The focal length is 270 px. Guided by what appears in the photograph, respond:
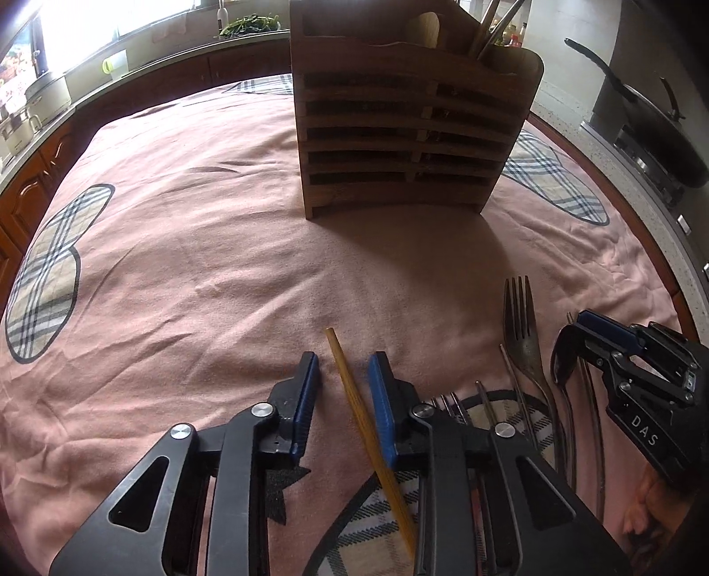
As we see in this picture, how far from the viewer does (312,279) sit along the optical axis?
0.491 feet

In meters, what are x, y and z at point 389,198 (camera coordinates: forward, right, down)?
(0.176, 0.032, -0.063)

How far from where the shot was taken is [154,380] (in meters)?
0.110

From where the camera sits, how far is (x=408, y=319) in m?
0.140

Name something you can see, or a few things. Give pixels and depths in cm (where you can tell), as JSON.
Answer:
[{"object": "slatted wooden utensil holder", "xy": [408, 129], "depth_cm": 13.1}, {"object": "light wooden chopstick", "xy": [354, 398], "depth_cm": 11.4}, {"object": "wok", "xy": [655, 129]}]

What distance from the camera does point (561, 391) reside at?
0.117m

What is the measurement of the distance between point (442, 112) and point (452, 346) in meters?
0.129

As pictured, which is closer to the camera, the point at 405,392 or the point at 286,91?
the point at 405,392

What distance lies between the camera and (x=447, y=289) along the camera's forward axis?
151 millimetres

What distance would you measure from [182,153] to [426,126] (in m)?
0.238

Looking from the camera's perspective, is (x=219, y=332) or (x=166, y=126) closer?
(x=219, y=332)

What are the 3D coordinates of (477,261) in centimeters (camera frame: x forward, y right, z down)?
(16.4, 8.9, -1.9)

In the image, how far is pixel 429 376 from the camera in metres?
0.124

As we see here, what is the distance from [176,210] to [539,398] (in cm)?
27.5

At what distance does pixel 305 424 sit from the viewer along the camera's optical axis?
3.21 inches

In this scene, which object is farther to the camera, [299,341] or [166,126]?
[166,126]

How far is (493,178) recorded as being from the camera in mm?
167

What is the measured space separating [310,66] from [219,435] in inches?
6.00
